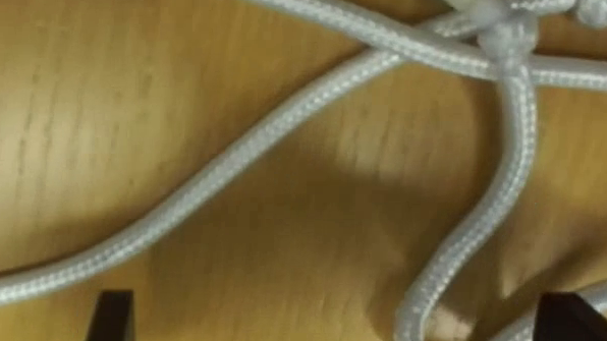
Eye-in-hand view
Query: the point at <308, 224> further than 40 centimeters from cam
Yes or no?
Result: no
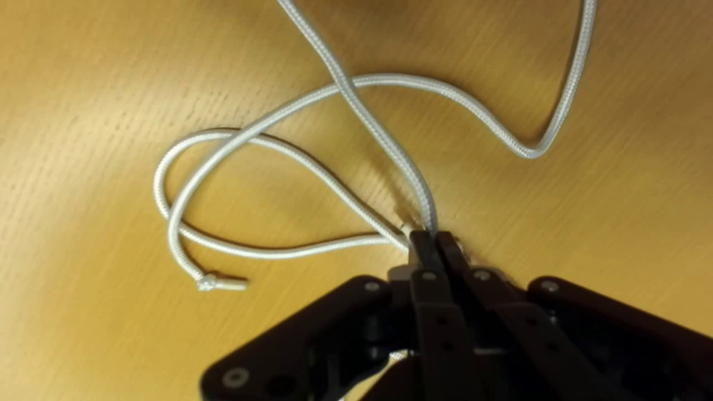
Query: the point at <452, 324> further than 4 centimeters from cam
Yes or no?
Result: yes
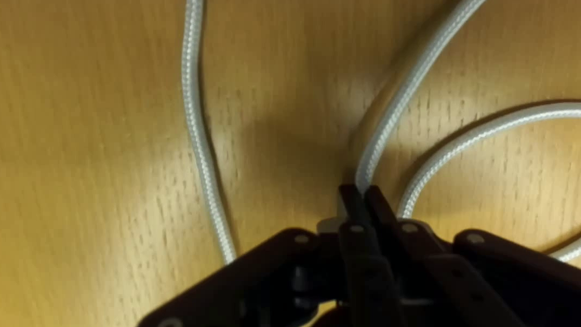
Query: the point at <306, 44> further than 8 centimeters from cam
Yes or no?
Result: yes
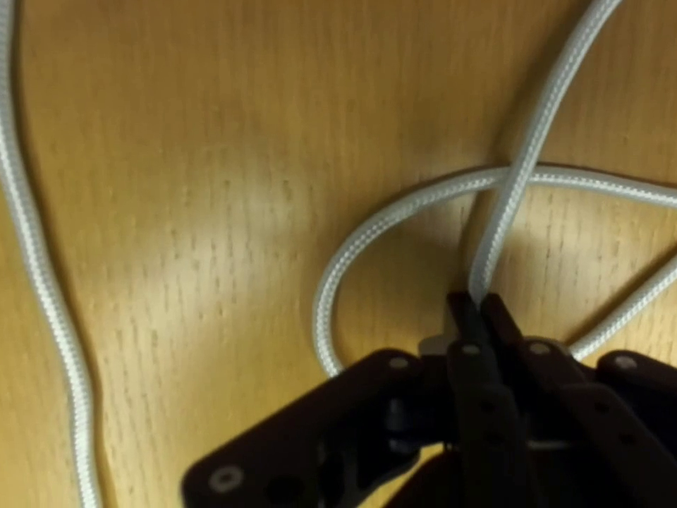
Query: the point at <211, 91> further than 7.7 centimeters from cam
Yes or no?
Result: yes
